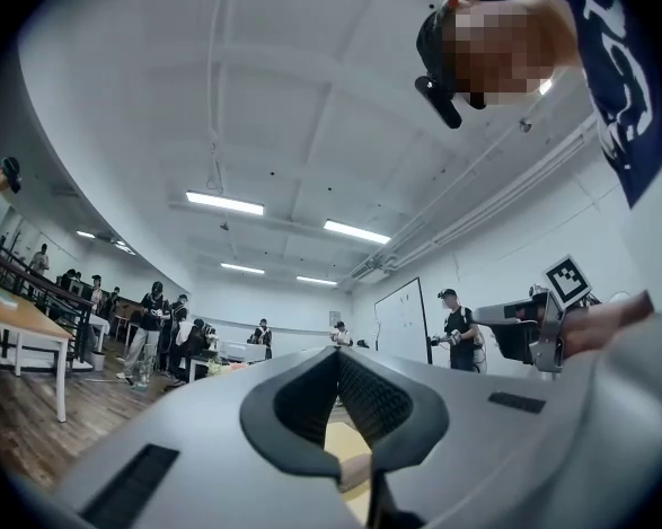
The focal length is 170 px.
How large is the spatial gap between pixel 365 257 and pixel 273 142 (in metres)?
3.98

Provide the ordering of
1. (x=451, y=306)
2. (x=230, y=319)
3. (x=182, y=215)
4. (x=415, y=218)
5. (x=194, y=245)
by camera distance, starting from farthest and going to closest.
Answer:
(x=230, y=319), (x=194, y=245), (x=182, y=215), (x=415, y=218), (x=451, y=306)

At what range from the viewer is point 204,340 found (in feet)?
7.02

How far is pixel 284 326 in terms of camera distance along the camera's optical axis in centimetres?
566.8

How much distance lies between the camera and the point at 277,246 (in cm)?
478.2

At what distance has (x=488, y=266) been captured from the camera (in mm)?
2331

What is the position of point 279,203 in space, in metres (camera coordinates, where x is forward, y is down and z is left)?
(3.468, -1.305, 1.113)

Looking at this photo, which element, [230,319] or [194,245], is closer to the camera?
[194,245]

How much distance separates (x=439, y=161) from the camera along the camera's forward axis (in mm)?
2455

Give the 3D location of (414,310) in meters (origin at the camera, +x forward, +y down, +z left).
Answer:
(1.601, 0.474, -0.850)

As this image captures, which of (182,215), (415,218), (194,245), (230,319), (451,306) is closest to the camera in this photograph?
(451,306)

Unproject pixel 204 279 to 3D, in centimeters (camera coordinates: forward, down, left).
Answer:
(519.3, 50.7, 440.8)

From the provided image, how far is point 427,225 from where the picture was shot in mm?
3684

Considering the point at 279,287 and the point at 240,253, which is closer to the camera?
the point at 240,253

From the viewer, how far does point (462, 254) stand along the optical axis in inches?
113.50

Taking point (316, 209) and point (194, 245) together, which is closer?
point (316, 209)

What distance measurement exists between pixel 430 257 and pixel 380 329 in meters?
2.33

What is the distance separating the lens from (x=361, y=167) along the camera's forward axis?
2.73m

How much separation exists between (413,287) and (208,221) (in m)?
4.64

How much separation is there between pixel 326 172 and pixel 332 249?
8.041 ft

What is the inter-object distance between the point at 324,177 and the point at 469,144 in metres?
2.66

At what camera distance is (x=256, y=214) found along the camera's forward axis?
11.755ft

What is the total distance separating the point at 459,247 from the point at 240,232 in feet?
17.00
